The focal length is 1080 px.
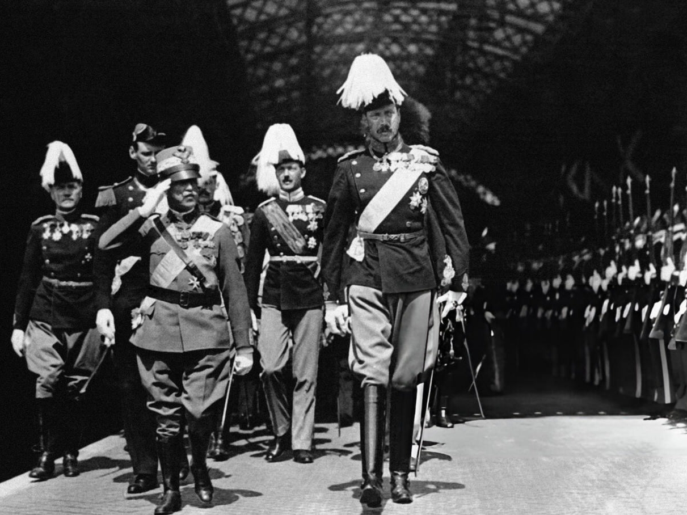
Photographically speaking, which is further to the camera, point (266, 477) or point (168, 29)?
point (168, 29)

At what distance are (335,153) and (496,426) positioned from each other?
2.81 metres

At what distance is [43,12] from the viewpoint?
784 centimetres

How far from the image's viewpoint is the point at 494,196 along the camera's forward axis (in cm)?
1029

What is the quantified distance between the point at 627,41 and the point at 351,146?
2.64 meters

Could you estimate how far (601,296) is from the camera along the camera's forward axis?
1138 cm

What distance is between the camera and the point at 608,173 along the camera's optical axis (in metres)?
11.1

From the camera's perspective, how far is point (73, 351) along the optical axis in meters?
6.79

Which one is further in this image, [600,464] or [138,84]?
[138,84]

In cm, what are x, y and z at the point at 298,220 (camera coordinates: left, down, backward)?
(31, -25, -734)

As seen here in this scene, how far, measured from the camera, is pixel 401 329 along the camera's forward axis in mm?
5405

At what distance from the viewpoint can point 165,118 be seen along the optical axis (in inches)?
354

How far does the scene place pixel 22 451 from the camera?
726cm

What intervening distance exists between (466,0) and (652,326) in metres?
3.58

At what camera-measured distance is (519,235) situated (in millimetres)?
10453

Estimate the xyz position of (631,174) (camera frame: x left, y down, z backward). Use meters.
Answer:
(-2.90, -0.83, -10.89)

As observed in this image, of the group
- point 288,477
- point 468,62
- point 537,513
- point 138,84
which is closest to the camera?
point 537,513

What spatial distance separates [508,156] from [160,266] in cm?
561

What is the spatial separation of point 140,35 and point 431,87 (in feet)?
9.86

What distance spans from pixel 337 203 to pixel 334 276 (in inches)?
14.7

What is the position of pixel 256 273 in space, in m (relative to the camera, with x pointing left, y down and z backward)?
(0.60, 0.11, -7.42)

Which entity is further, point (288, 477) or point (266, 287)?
point (266, 287)

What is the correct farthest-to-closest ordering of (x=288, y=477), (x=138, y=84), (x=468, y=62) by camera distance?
1. (x=468, y=62)
2. (x=138, y=84)
3. (x=288, y=477)
